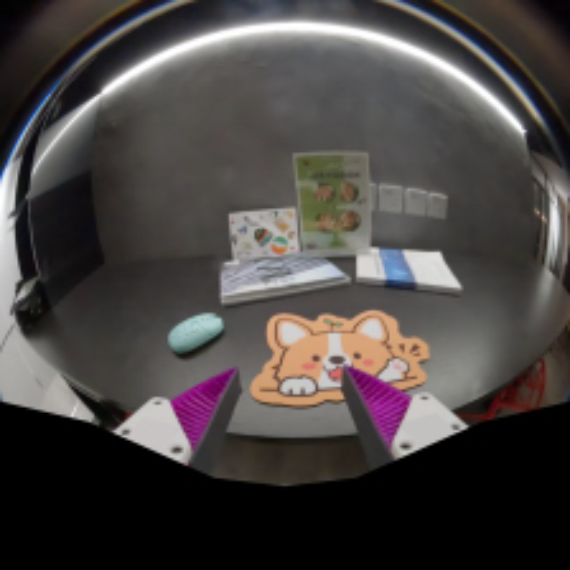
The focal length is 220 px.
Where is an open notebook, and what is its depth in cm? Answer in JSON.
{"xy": [410, 268], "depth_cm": 53.4}
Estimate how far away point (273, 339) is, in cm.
35.5
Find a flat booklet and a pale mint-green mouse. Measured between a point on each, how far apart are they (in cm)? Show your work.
Flat booklet: at (281, 276), depth ~ 54.6 cm
Pale mint-green mouse: at (197, 332), depth ~ 33.9 cm
Gap across the image ~ 16.6 cm
Depth gap = 54.6 - 33.9 = 20.7 cm
Straight-line distance = sqrt(gap across the image**2 + depth gap**2) = sqrt(16.6**2 + 20.7**2) = 26.5 cm
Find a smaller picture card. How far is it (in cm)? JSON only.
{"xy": [263, 235], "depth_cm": 67.4}
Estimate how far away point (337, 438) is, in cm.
20.6
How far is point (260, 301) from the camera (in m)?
0.47
